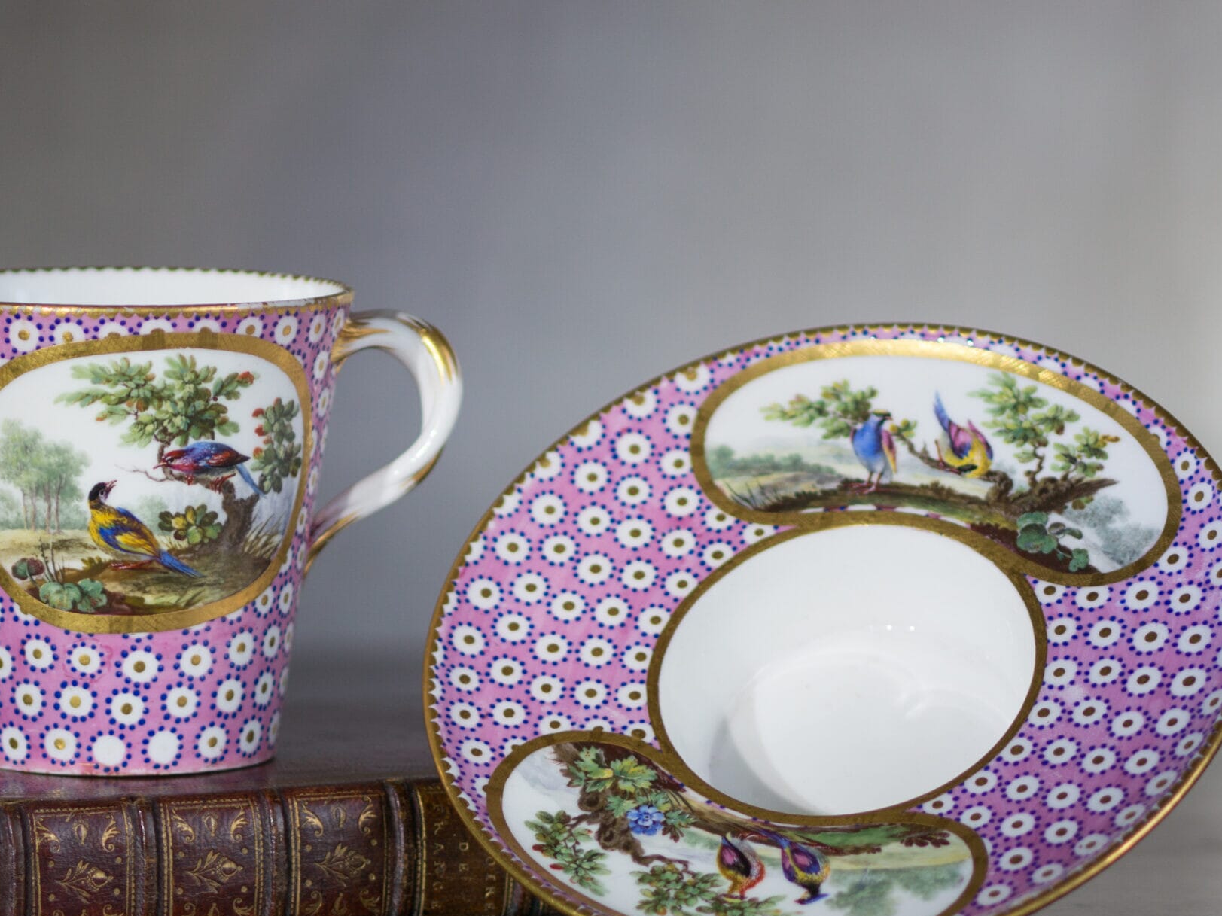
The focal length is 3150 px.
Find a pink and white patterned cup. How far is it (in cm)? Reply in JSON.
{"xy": [135, 500], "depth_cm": 52.4}
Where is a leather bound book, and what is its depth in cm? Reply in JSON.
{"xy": [54, 846], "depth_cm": 50.8}
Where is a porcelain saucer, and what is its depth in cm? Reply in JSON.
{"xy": [843, 644], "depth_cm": 53.2}
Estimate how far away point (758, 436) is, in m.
0.51
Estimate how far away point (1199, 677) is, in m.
0.50
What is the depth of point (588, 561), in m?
0.52
